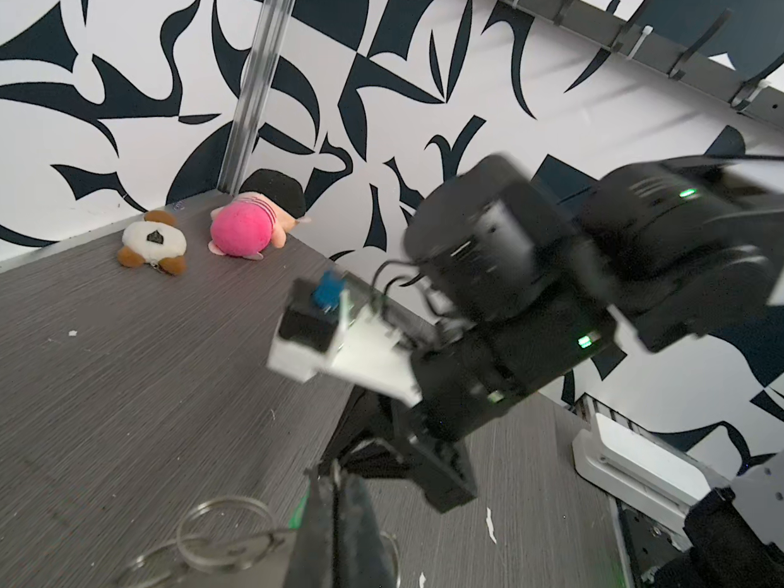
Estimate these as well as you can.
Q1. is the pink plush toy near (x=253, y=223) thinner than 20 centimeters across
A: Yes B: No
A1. A: Yes

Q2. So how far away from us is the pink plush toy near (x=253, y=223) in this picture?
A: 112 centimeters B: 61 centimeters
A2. B: 61 centimeters

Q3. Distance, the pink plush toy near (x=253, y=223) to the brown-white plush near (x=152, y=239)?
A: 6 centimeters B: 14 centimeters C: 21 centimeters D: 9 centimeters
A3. B: 14 centimeters

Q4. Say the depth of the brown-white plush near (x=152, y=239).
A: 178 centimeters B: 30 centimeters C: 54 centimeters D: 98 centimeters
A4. C: 54 centimeters

